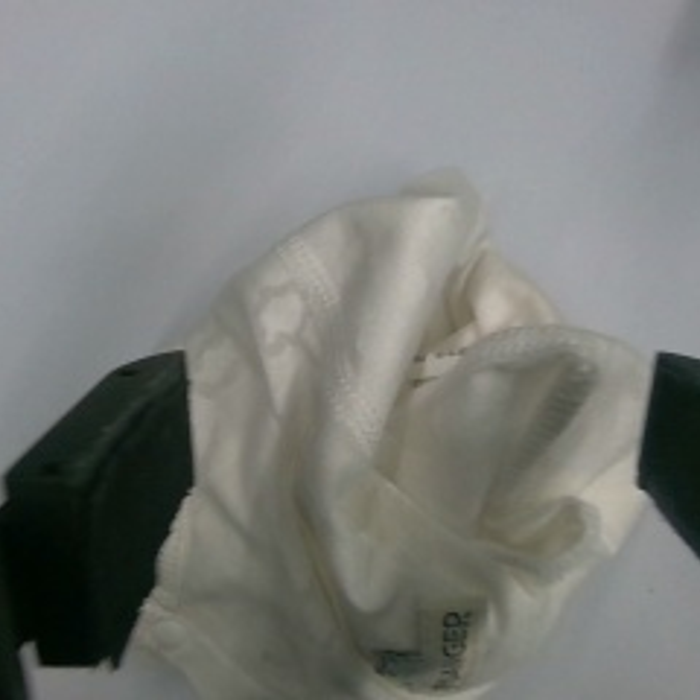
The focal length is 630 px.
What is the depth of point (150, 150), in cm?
23.7
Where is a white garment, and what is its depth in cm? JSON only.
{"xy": [409, 503], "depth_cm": 12.1}
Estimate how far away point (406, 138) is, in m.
0.246
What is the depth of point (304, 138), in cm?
24.3
